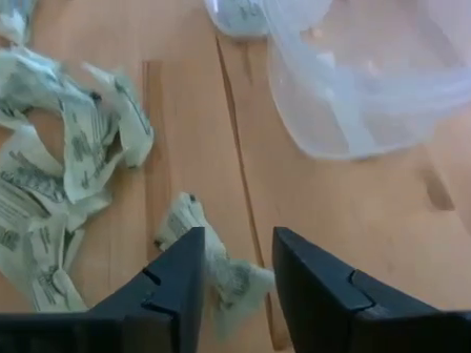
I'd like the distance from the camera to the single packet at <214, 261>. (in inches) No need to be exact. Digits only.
5
